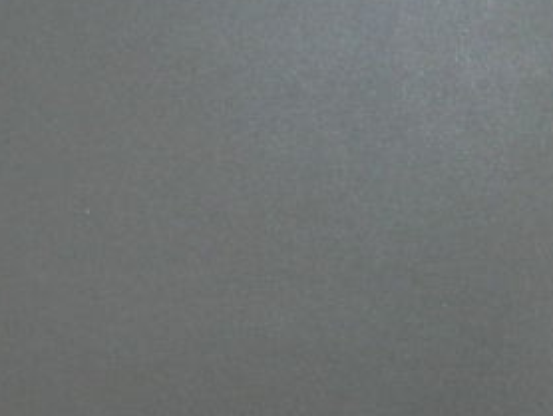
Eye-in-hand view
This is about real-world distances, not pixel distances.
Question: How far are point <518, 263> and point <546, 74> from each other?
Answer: 54 mm

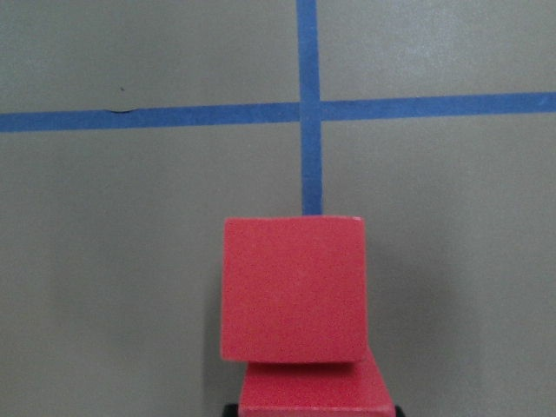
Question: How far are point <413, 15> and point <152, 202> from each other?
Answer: 160 mm

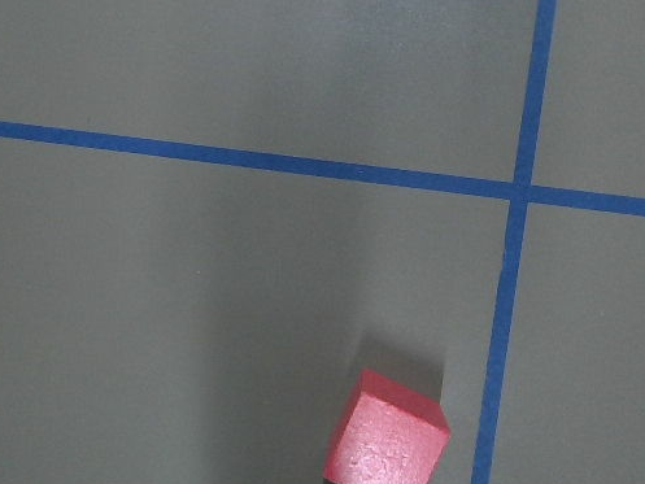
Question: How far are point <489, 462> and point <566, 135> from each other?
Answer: 195 mm

